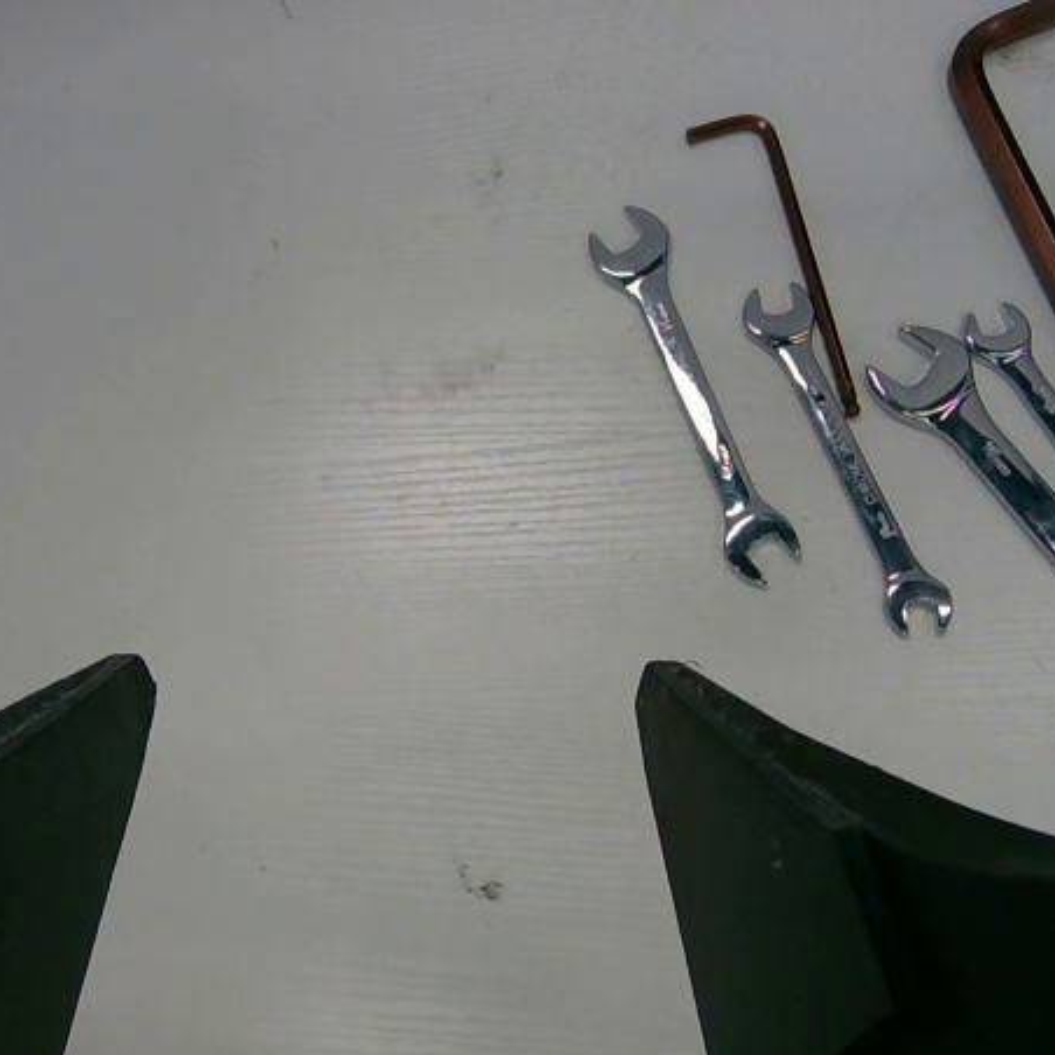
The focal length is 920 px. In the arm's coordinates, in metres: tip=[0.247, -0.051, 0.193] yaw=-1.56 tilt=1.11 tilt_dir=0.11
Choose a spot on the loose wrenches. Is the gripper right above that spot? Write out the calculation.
Loose wrenches: pixel (846, 460)
Going straight down, the gripper lands at: (506, 730)
Error right in the image ≈ 0.119 m
Error up in the image ≈ 0.091 m
Image right, in the arm's axes = (cos(yaw), sin(yaw)) = (cos(-1.56), sin(-1.56)) = (0.011, -1.000)
Image up, in the arm's axes = (-sin(yaw), cos(yaw)) = (1.000, 0.011)
Move = error right × image right + error up × image up = 0.119 × (0.011, -1.000) + 0.091 × (1.000, 0.011) = (0.092, -0.118) m
Target = tip + move = (0.247, -0.051) + (0.092, -0.118) = (0.339, -0.169) m
Distance to move = √(0.092² + (-0.118)²) = 0.150 m
Lined up (within 0.02 m)? 0.150 ≥ 0.02, so no
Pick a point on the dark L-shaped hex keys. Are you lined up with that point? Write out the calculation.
Dark L-shaped hex keys: pixel (1053, 234)
Going straight down, the gripper lands at: (506, 730)
Error right in the image ≈ 0.191 m
Error up in the image ≈ 0.164 m
Image right, in the arm's axes = (cos(yaw), sin(yaw)) = (cos(-1.56), sin(-1.56)) = (0.011, -1.000)
Image up, in the arm's axes = (-sin(yaw), cos(yaw)) = (1.000, 0.011)
Move = error right × image right + error up × image up = 0.191 × (0.011, -1.000) + 0.164 × (1.000, 0.011) = (0.166, -0.189) m
Target = tip + move = (0.247, -0.051) + (0.166, -0.189) = (0.413, -0.240) m
Distance to move = √(0.166² + (-0.189)²) = 0.252 m
Lined up (within 0.02 m)? 0.252 ≥ 0.02, so no
